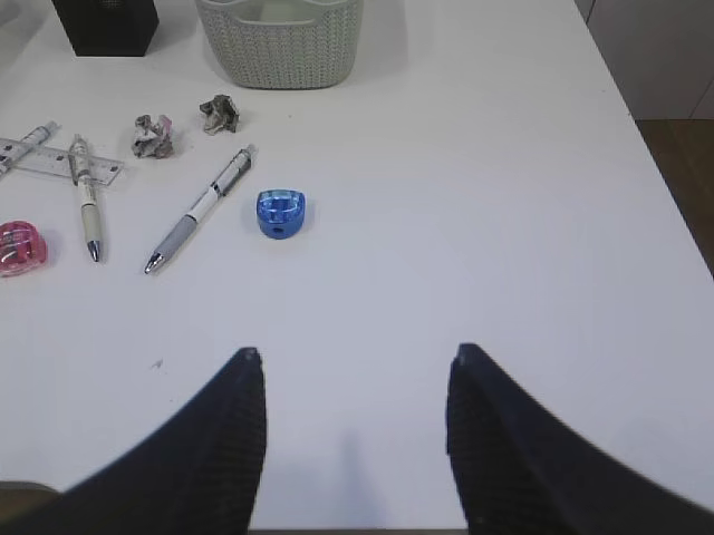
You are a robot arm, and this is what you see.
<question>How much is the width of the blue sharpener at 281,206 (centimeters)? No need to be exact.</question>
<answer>Approx. 4 cm.</answer>
